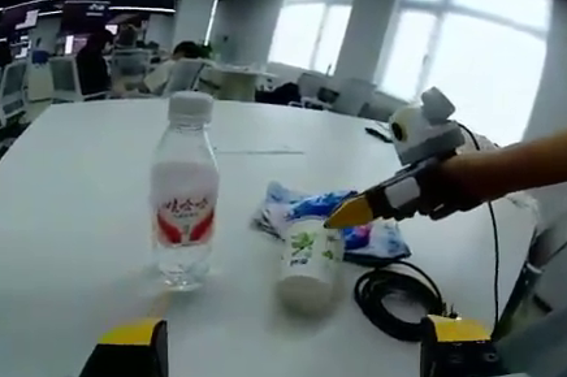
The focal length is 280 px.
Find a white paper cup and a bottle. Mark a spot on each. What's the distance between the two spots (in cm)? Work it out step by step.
White paper cup: pixel (312, 256), depth ≈ 25.1 cm
Bottle: pixel (185, 170), depth ≈ 18.6 cm
Offset in the image plane ≈ 12.0 cm
Depth offset = 25.1 − 18.6 = 6.5 cm
Total distance = √(offset in the image plane² + depth offset²) = √(12.0² + 6.5²) = 13.6 cm
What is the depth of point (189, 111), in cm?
17.3
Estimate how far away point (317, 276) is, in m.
0.239
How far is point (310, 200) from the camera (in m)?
0.415
